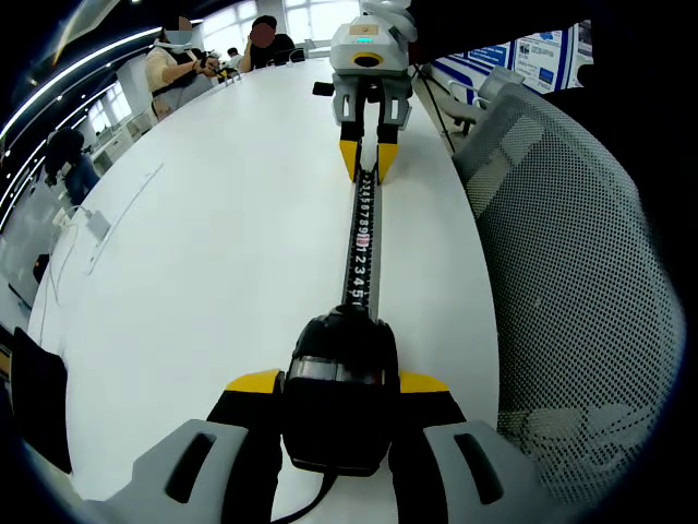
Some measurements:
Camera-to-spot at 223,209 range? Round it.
26cm
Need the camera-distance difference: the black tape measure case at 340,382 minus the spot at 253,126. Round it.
-33cm
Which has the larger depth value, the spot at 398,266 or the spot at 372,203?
the spot at 372,203
